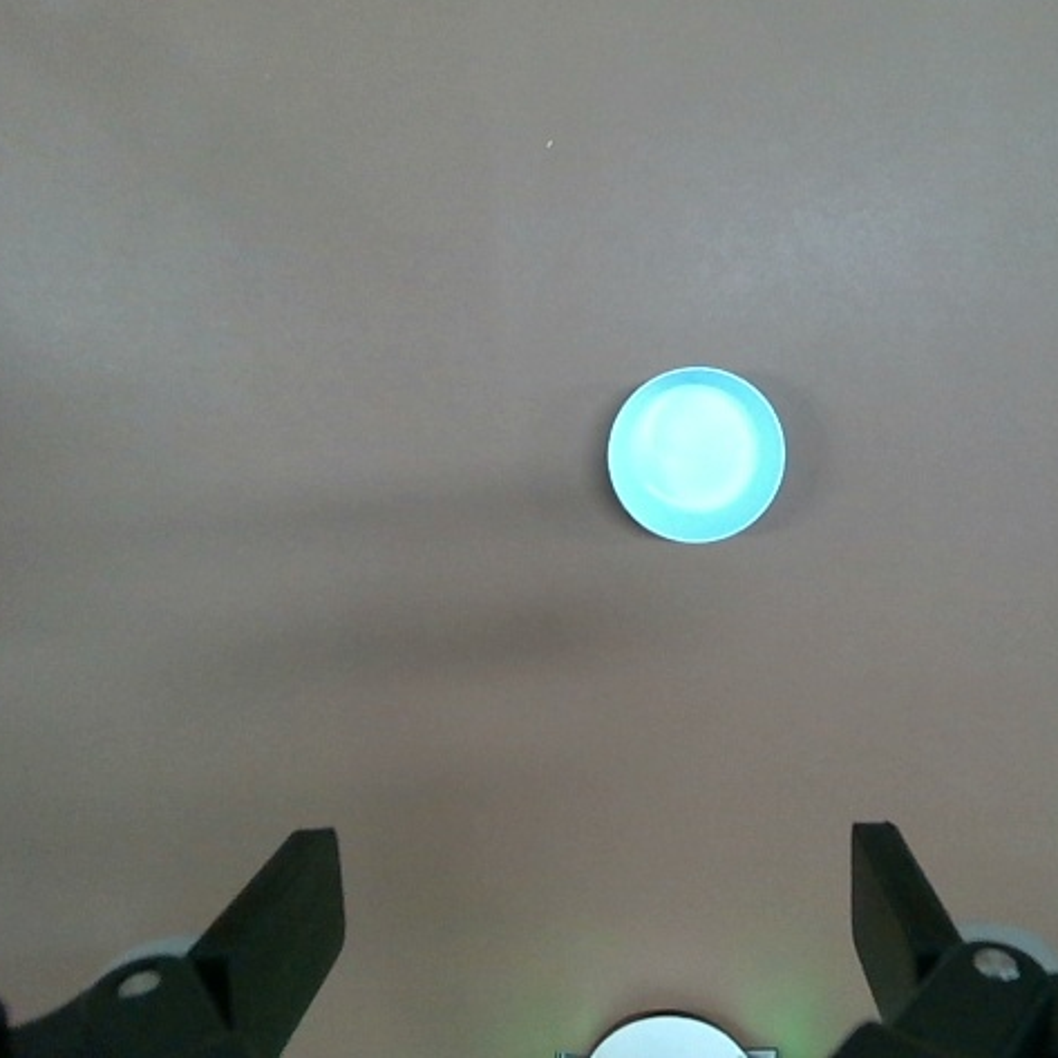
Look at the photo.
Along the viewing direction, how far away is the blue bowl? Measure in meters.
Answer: 0.616 m
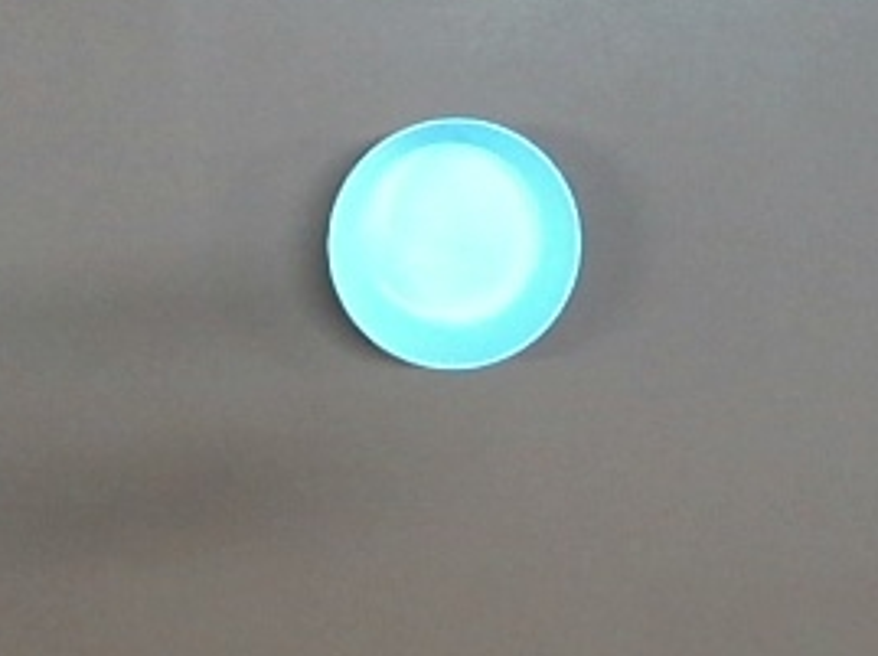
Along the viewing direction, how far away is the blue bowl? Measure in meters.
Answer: 0.629 m
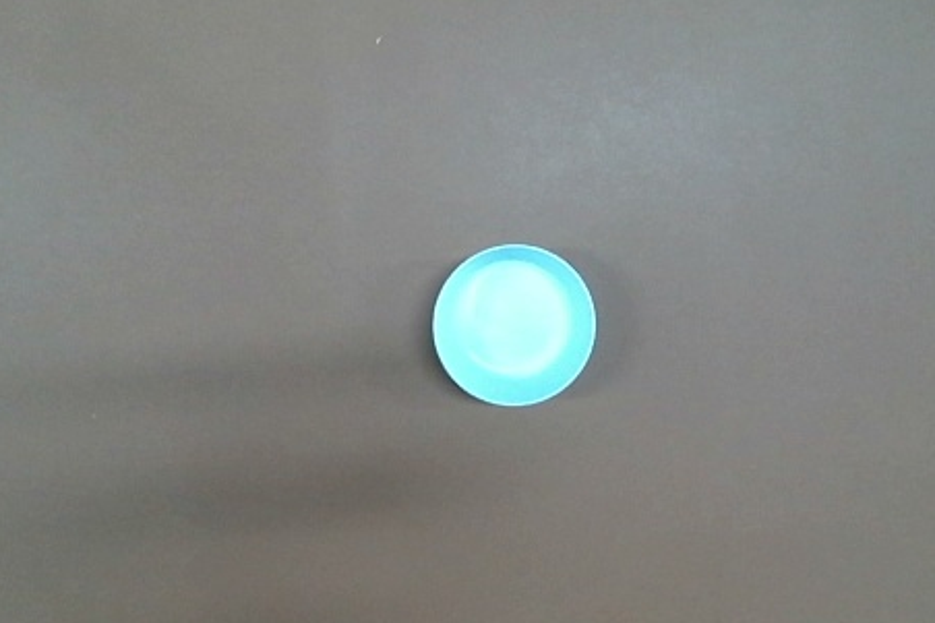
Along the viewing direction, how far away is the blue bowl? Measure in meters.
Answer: 0.620 m
